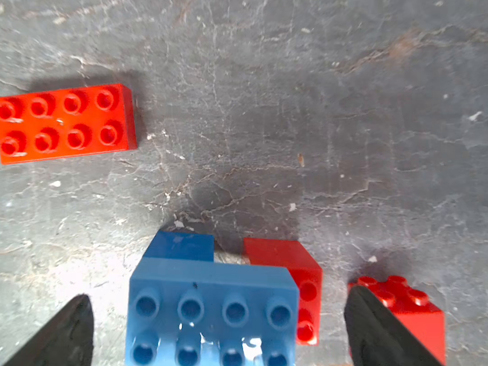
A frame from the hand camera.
Exchanging the long red eight-stud brick at (66, 123) with the small red square brick at (408, 311), does the small red square brick at (408, 311) travel toward the image's right or left side? Answer: left
If you crop this photo from the bottom edge upward, is the small red square brick at (408, 311) the last of the two to be cut away, compared with the long red eight-stud brick at (66, 123)? Answer: no
After rotating the image 180 degrees, would the small red square brick at (408, 311) be shown lower than the long red eight-stud brick at (66, 123)? Answer: no
If a gripper meant to grasp the rightmost of the long red eight-stud brick at (66, 123) or the small red square brick at (408, 311) in the image slipped onto the other one, which did it end up grasping? Answer: the long red eight-stud brick
